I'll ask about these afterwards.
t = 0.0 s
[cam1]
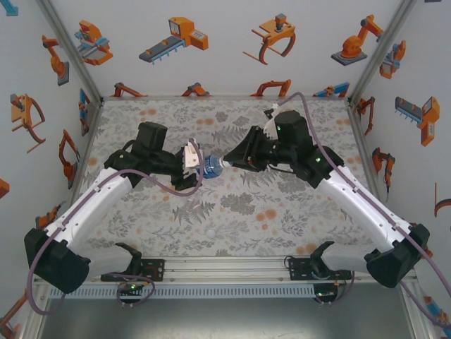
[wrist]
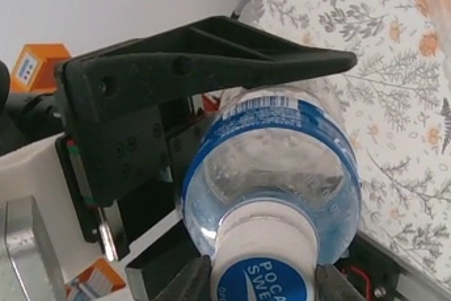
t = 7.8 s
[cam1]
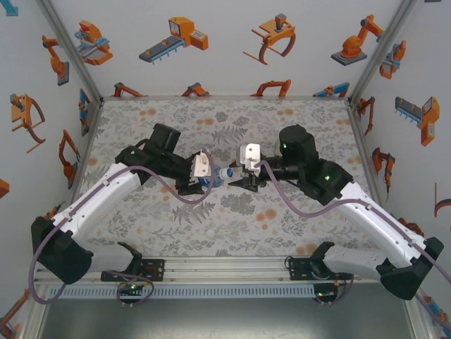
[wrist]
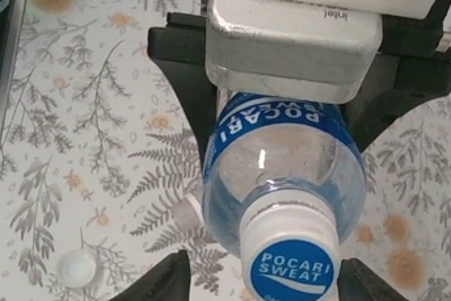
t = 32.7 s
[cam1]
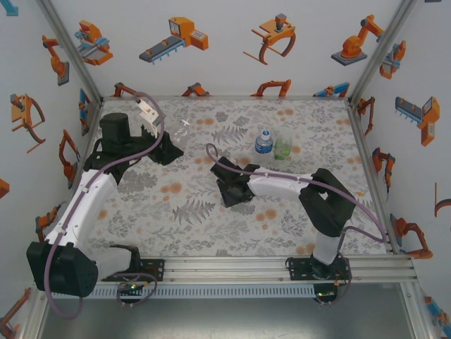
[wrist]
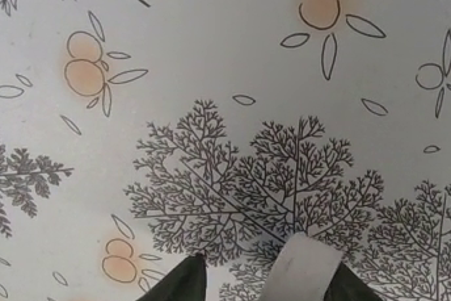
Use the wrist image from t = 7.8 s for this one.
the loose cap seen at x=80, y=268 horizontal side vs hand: Left
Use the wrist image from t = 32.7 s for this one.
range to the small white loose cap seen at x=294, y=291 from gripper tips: 1.4 centimeters
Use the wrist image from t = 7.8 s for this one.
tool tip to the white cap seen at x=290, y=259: 0.9 centimeters
